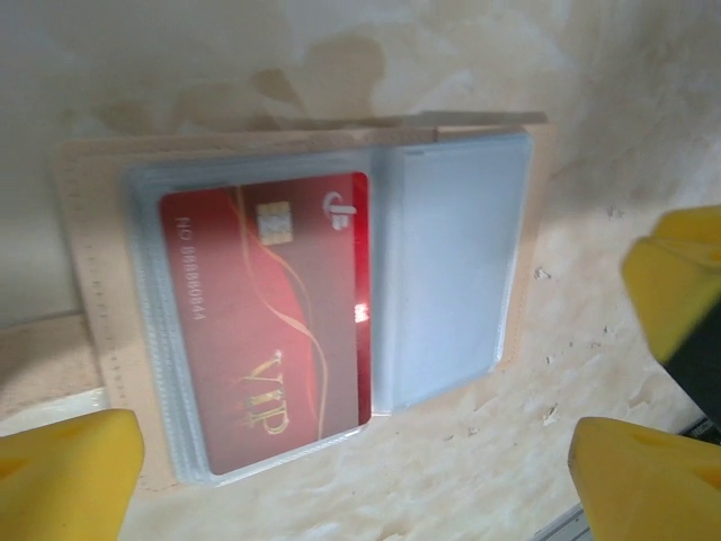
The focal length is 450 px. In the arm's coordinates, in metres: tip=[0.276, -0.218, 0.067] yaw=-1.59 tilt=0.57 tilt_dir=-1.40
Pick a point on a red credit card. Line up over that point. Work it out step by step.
Red credit card: pixel (268, 256)
Going straight down, the gripper lands at: (274, 344)
Offset right in the image ≈ -0.001 m
Offset up in the image ≈ 0.027 m
Image right, in the arm's axes = (cos(yaw), sin(yaw)) = (cos(-1.59), sin(-1.59)) = (-0.019, -1.000)
Image up, in the arm's axes = (-sin(yaw), cos(yaw)) = (1.000, -0.019)
Move = offset right × image right + offset up × image up = -0.001 × (-0.019, -1.000) + 0.027 × (1.000, -0.019) = (0.027, 0.000) m
New position = tip + move = (0.276, -0.218) + (0.027, 0.000) = (0.303, -0.218) m
Distance to move = √(0.027² + 0.000²) = 0.027 m
Lined up before the move (within 0.02 m)? 0.027 ≥ 0.02, so no
